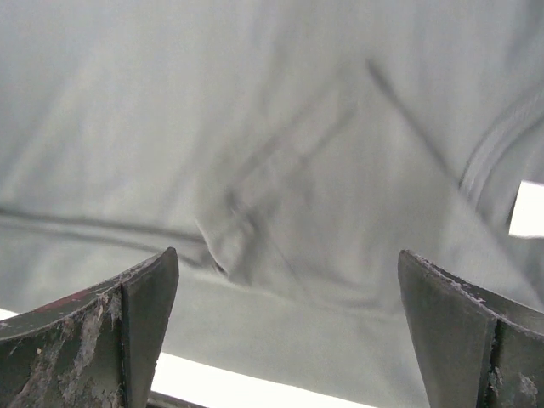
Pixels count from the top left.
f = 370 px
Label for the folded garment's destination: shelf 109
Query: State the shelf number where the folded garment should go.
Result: The folded garment should go on shelf 109.
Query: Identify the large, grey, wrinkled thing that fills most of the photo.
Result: It is a piece of grey fabric.
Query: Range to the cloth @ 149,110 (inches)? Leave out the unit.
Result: 10.6
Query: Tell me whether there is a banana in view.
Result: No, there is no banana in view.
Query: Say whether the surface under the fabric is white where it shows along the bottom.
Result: Yes, the surface showing along the bottom is white.
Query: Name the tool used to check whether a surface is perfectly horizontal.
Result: A spirit level
